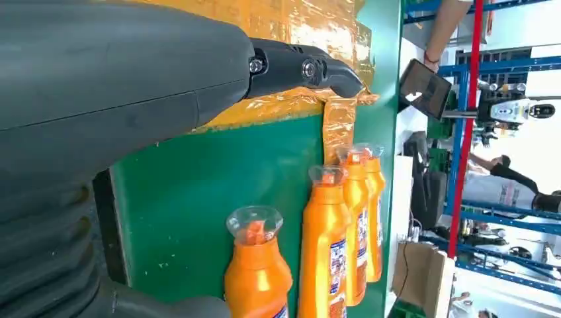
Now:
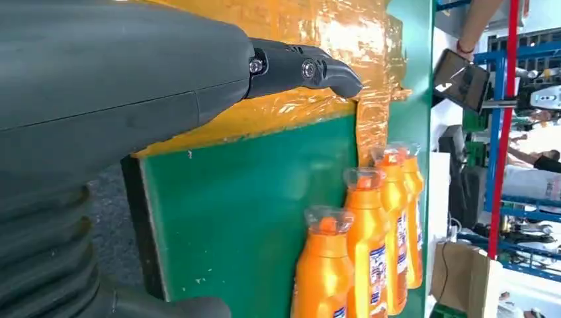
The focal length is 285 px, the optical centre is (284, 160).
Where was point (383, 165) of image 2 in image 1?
[347, 164]
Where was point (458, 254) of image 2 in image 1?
[418, 252]
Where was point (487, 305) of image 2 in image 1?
[440, 299]
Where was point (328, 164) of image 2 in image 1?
[295, 161]
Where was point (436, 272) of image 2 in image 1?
[398, 270]
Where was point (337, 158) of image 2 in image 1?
[303, 155]
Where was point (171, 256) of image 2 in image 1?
[134, 239]
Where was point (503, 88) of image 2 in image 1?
[465, 99]
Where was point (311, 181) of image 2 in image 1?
[277, 175]
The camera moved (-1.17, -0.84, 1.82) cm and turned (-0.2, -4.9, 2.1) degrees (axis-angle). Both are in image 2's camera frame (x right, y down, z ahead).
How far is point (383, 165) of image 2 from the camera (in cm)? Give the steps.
In image 1: (347, 164)
Lens distortion: small
Without the rotation = (347, 164) rotated by (0.2, 4.9, -2.1) degrees = (373, 160)
Disparity in x = 373 - 383 = -10 px
Pixels from centre = 373 - 284 = 89 px
Depth = (focal length * move right - pixels from centre * move ahead) / disparity = (285 * (-1.17) - 89 * 1.82) / (-10) = (-333.45 - 161.98) / (-10) = -495.43 / (-10) = 49.5 cm
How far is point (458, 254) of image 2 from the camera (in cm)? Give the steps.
In image 1: (418, 252)
Lens distortion: small
Without the rotation = (418, 252) rotated by (0.2, 4.9, -2.1) degrees = (452, 249)
Disparity in x = 452 - 458 = -6 px, too small to triangulate
Depth by eye: about 97.1 cm
